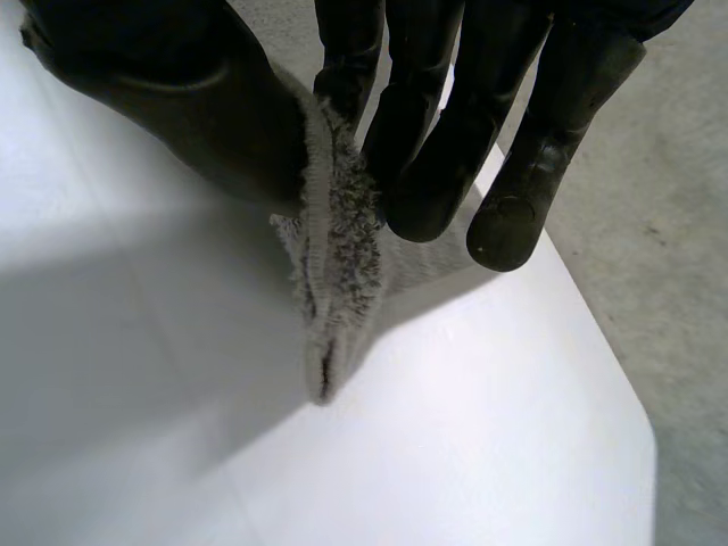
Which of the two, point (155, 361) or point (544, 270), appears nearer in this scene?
point (155, 361)

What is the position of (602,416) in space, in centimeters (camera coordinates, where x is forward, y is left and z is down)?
(44.7, -24.4, 14.9)

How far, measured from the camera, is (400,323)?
0.876 feet

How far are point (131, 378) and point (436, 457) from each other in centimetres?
16.2

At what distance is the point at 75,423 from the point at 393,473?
0.460ft

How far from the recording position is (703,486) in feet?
1.846

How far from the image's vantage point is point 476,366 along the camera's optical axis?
304 millimetres

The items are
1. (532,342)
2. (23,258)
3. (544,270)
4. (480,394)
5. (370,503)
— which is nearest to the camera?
(23,258)

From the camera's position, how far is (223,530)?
15.3 cm

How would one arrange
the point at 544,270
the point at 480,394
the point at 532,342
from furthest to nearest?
1. the point at 544,270
2. the point at 532,342
3. the point at 480,394

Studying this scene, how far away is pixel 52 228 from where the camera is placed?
0.154 m

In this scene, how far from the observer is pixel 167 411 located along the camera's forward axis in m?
0.156

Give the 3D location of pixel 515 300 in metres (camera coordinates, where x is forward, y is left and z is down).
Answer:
(0.406, -0.141, 0.029)

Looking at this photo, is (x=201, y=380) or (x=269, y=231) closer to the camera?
(x=201, y=380)

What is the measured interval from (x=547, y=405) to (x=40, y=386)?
34.5cm

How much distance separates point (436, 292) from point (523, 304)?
0.480 feet

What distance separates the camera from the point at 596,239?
1.863 ft

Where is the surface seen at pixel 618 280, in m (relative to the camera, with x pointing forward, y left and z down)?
(0.564, -0.327, 0.014)

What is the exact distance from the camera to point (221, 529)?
0.152 m

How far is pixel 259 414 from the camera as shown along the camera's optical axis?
0.590ft

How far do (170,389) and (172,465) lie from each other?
0.026 meters

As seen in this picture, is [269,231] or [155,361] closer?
[155,361]

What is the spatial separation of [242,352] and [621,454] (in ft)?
1.423
